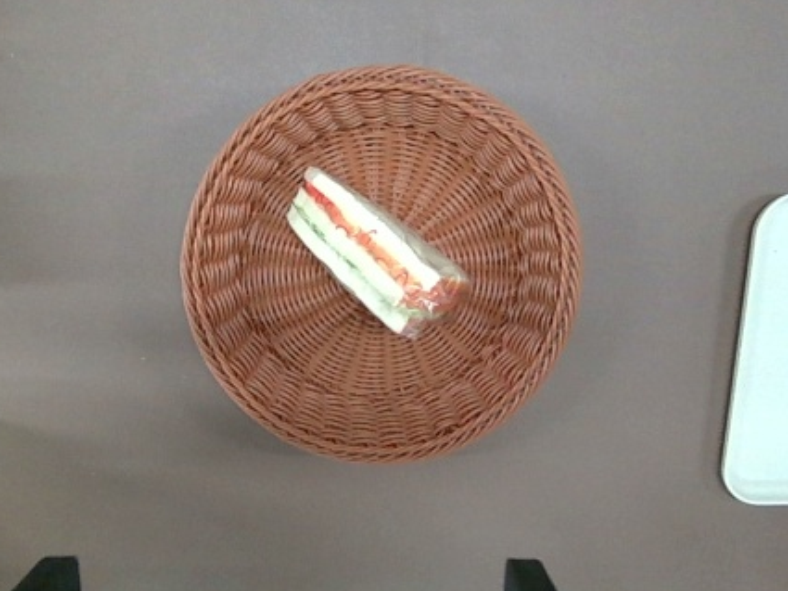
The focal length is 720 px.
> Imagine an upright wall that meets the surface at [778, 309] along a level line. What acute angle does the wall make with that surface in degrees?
90 degrees
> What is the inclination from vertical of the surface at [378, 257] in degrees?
47 degrees
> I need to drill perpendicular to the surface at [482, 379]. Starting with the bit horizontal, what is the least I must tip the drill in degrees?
40 degrees
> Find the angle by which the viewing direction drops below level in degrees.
80 degrees
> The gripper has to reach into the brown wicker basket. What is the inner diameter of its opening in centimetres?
27.4 cm
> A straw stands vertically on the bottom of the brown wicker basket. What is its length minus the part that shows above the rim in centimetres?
4.7 cm
